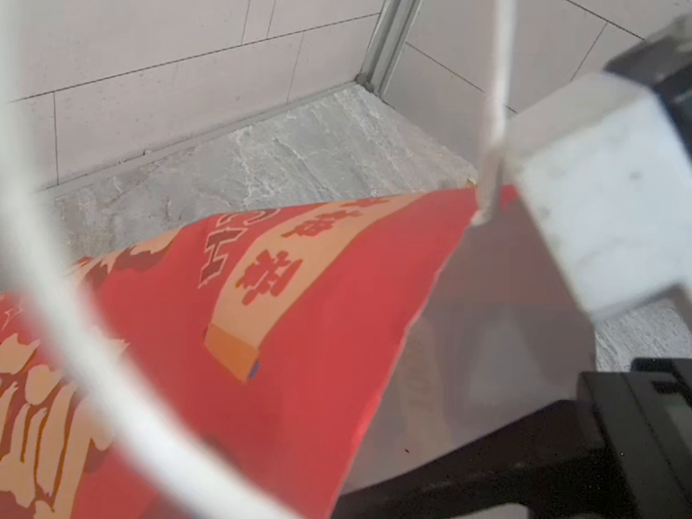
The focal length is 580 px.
Operator: Find the depth of the surface at (32, 71).
a: 0.597m b: 0.421m c: 0.847m
Robot: b: 0.421m
Operator: So how far away from us is the surface at (288, 131) in this picture?
a: 0.357m b: 0.610m
Robot: b: 0.610m
Operator: Looking at this photo, is the surface at (624, 254) or the surface at (397, 29) farther from where the picture was taken?
a: the surface at (624, 254) b: the surface at (397, 29)
Robot: b: the surface at (397, 29)
Operator: Next: depth of the surface at (382, 70) minus depth of the surface at (37, 140).
a: 0.601m b: 0.377m c: 0.958m d: 0.237m
Robot: b: 0.377m
Operator: Roughly how far is the surface at (397, 29) from the surface at (382, 70) in the actual scene?
a: 0.057m b: 0.026m
Robot: a: 0.057m
